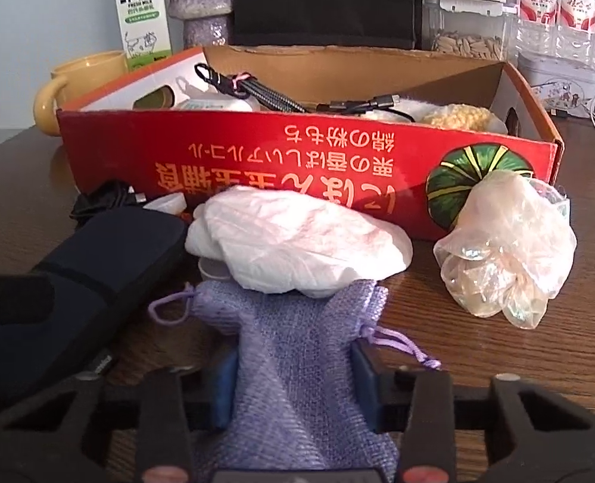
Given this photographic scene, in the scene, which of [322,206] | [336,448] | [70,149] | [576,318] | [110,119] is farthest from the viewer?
[70,149]

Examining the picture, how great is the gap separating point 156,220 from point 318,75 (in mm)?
278

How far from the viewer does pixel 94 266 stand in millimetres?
191

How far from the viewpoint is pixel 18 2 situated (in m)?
0.806

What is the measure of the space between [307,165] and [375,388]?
16.4cm

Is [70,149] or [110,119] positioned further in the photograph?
[70,149]

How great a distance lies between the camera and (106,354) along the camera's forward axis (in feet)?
0.577

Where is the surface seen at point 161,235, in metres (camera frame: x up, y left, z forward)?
(0.003, 0.069, 0.217)

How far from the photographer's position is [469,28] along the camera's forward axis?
47.0 centimetres

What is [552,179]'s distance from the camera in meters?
0.203

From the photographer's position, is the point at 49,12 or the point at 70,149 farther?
the point at 49,12

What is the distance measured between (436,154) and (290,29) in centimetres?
43.0

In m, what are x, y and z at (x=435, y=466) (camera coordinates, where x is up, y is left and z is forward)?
(-0.034, -0.021, 0.058)

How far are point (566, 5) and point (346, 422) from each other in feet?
1.979

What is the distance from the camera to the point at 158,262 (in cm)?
20.6

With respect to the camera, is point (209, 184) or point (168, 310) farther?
point (209, 184)

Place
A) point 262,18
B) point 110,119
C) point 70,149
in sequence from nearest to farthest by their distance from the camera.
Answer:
point 110,119, point 70,149, point 262,18

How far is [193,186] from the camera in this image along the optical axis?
275mm

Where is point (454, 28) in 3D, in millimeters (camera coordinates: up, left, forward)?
(262, -193, 477)

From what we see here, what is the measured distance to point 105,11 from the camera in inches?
29.59

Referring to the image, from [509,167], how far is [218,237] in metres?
0.151

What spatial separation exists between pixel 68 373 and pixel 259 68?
38.1cm

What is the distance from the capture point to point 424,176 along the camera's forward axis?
0.224 metres
